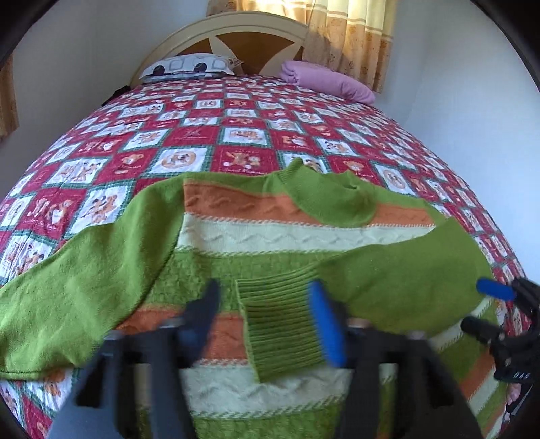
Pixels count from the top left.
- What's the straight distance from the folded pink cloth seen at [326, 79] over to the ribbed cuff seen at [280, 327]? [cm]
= 114.0
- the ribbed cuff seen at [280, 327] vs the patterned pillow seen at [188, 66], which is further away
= patterned pillow
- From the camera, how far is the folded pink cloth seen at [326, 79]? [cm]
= 82.4
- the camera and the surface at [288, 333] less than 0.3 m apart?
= yes
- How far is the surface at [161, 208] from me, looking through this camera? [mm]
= 169
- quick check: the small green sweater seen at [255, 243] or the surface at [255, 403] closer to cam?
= surface at [255, 403]
